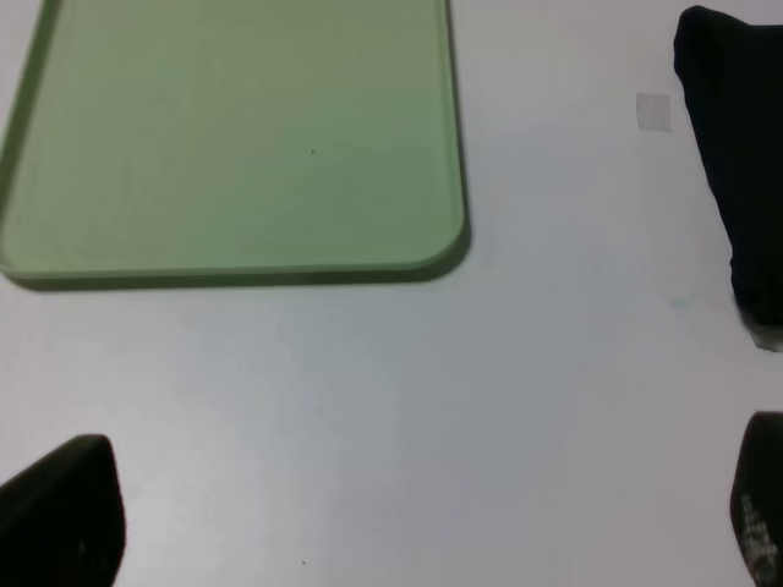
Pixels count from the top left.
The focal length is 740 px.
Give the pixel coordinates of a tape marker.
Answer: (655, 110)
